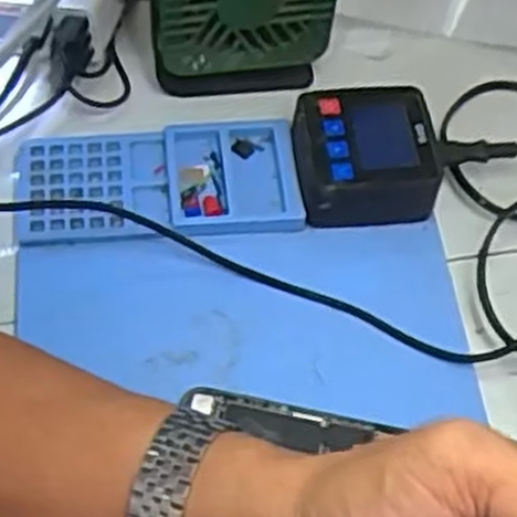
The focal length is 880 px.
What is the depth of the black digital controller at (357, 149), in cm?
46.6
